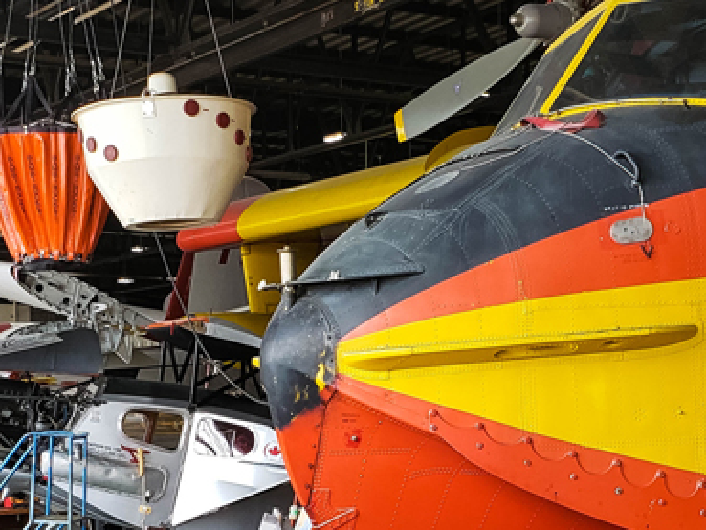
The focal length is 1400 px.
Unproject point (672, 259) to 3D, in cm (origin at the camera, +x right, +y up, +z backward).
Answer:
(107, 2, -472)

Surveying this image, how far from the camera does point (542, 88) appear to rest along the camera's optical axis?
5.76 metres

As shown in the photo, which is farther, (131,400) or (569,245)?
(131,400)

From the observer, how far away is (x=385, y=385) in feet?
15.0

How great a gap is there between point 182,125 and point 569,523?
12.1ft

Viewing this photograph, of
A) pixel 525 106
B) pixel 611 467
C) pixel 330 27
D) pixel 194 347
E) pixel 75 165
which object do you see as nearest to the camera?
pixel 611 467

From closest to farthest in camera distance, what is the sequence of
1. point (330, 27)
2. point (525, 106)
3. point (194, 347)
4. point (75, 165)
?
point (525, 106), point (75, 165), point (194, 347), point (330, 27)

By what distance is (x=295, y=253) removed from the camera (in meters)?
11.9

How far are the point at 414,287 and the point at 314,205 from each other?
228 inches

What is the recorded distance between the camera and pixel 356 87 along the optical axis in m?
20.4

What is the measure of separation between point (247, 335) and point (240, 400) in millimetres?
1474

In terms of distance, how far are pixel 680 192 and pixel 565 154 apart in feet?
1.38

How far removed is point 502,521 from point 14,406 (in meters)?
11.3

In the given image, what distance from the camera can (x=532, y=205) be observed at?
15.5 ft

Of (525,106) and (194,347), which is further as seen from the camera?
(194,347)

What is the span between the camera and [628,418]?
4.61m

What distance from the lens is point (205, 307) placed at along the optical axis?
14415 mm

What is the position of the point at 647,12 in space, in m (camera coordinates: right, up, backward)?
(1.14, 0.97, -5.53)

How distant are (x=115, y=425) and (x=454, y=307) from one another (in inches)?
336

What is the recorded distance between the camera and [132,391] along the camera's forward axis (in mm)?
12754

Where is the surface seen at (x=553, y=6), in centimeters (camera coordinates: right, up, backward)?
(101, 129, -718)

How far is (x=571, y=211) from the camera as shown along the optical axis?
4.70 meters

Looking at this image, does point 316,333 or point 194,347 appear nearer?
point 316,333
